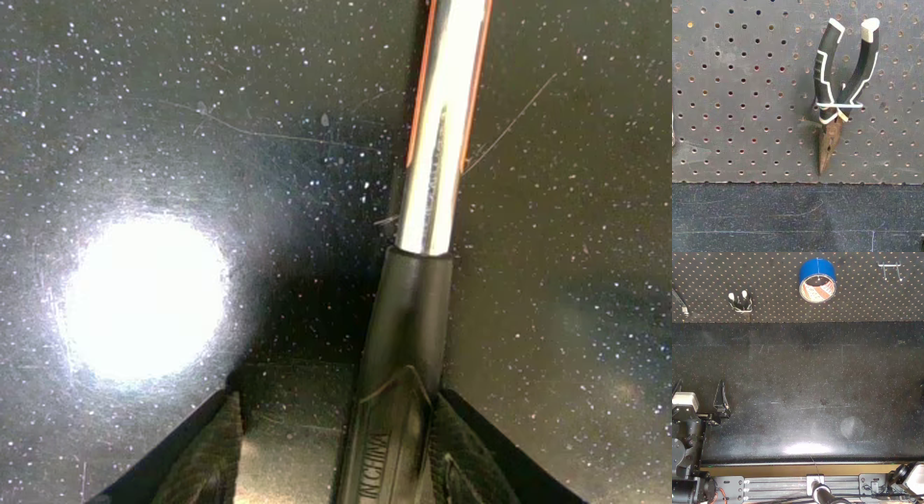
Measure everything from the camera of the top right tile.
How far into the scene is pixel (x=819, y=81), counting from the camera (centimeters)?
roughly 28.5 centimeters
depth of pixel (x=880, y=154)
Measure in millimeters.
roughly 371 millimeters
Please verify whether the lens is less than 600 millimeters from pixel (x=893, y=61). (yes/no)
yes
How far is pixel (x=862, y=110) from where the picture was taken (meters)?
roughly 0.350 meters
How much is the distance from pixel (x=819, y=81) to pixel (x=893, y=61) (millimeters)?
roughly 99 millimeters
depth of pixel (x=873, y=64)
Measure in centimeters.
roughly 29.5 centimeters
